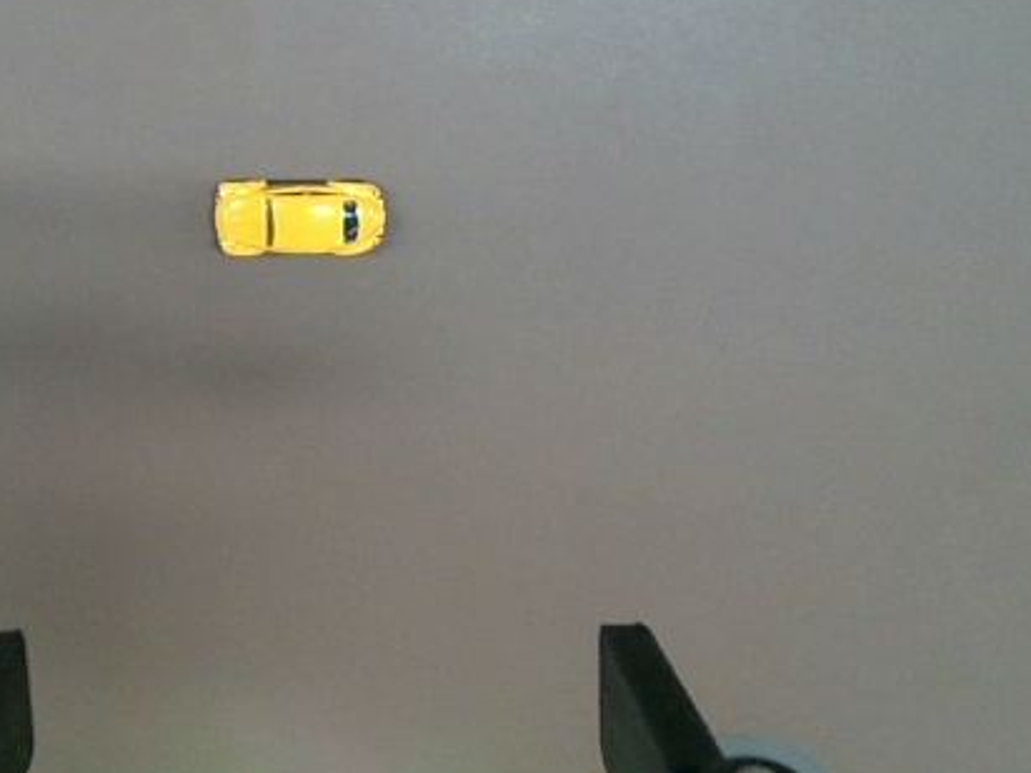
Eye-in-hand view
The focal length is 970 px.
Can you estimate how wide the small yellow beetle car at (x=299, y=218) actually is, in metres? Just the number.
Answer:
0.045
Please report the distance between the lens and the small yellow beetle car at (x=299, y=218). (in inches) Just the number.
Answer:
23.1
